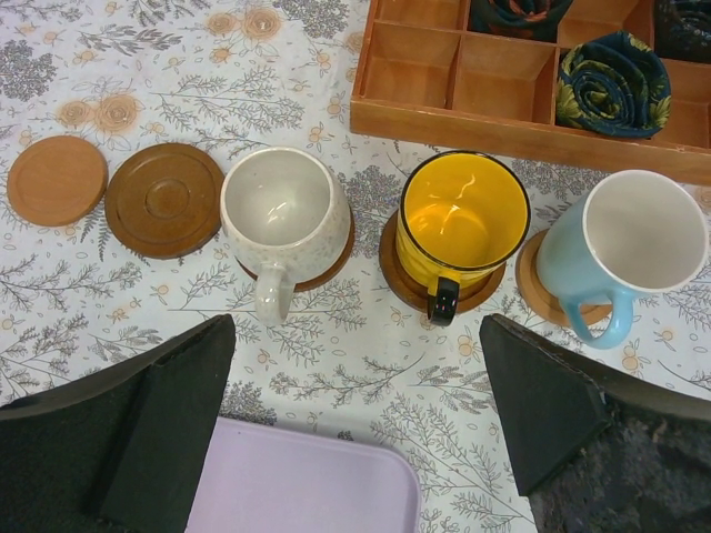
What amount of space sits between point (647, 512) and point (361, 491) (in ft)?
0.986

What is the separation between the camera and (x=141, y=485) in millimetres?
87

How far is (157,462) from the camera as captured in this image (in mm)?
94

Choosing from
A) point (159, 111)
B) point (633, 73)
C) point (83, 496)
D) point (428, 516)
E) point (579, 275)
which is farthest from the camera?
point (159, 111)

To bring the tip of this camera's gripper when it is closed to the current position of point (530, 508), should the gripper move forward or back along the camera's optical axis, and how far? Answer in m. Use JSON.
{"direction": "back", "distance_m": 0.041}

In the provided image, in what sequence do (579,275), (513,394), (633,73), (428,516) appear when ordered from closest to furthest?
(513,394) → (579,275) → (428,516) → (633,73)

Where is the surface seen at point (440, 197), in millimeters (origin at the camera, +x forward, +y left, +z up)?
(362, -67, 62)

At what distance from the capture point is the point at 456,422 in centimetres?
34.9

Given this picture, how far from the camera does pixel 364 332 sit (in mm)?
367

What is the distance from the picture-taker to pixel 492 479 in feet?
1.111

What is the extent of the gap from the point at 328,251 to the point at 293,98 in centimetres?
19.6

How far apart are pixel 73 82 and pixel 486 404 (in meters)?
0.494

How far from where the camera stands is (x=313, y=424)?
35.0 cm

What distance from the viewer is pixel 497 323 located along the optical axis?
0.134 meters

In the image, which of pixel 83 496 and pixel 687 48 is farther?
pixel 687 48

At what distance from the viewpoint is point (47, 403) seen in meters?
0.073

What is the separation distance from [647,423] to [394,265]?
0.307m

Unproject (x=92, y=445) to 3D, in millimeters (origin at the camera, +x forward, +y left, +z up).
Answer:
(72, 45, -29)

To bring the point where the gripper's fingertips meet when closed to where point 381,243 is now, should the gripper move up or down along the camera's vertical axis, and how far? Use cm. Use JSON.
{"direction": "up", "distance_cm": 4.3}

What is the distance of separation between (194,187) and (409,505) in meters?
0.322

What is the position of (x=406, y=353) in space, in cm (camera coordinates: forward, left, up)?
(36.3, -3.9, -6.8)

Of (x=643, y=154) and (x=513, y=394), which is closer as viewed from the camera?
(x=513, y=394)

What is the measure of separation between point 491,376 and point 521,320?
250 mm

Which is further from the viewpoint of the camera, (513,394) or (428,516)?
(428,516)

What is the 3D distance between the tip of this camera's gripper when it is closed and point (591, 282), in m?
0.211

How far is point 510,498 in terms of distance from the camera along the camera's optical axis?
33.5 centimetres

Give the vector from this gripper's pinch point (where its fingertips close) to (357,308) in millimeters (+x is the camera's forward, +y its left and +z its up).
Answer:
(223, 1, -13)
